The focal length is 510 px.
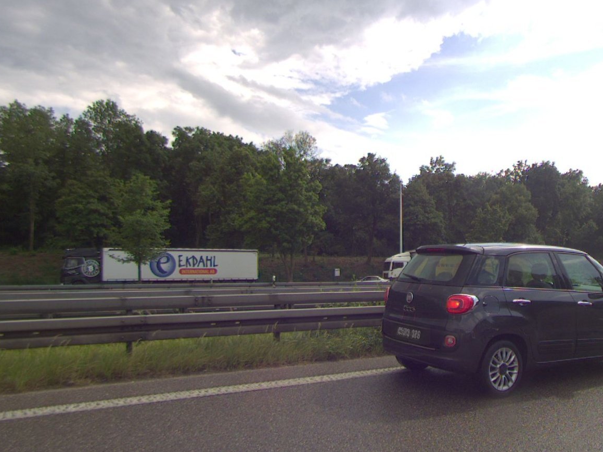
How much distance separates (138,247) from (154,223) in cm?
279

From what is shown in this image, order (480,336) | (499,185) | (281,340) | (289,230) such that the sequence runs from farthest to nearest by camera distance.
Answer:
(499,185)
(289,230)
(281,340)
(480,336)

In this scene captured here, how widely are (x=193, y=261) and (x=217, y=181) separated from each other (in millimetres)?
10761

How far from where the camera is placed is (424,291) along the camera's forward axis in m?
5.50

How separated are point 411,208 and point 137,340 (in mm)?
58997

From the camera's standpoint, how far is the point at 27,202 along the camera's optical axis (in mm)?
64390

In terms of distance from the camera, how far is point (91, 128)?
72079mm

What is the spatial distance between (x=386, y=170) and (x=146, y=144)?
99.4 feet

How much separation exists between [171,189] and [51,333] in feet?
242

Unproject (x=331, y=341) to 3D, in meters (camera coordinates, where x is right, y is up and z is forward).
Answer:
(0.44, -1.63, 7.43)

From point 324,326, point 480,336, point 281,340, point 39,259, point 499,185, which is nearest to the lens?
point 480,336

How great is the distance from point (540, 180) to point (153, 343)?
2980 inches

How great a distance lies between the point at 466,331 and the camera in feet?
16.7

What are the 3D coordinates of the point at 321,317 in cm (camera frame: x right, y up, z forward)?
(31, -130, 760)

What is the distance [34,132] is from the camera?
203 feet

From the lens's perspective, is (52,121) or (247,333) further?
(52,121)

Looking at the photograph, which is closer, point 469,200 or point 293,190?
point 293,190

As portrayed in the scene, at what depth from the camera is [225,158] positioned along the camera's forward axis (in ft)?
190

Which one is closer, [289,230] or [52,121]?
[289,230]

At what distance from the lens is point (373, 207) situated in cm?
6751

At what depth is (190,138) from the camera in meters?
67.1

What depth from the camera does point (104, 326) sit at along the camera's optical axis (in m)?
6.58

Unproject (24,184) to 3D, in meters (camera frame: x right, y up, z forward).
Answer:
(-31.19, 4.39, 64.11)
